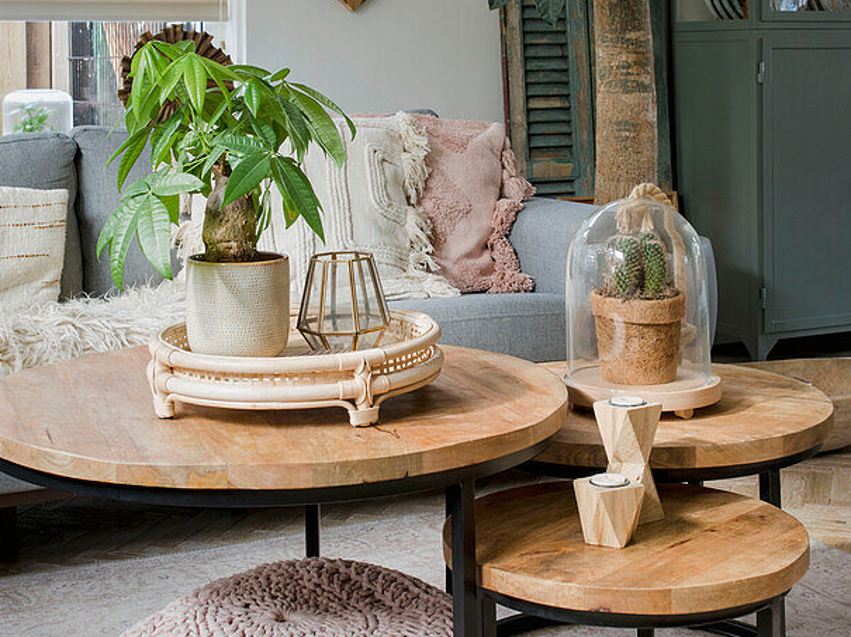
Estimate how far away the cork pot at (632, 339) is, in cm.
198.3
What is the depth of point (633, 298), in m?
2.000
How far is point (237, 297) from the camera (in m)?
1.708
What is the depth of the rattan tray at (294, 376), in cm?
164.9
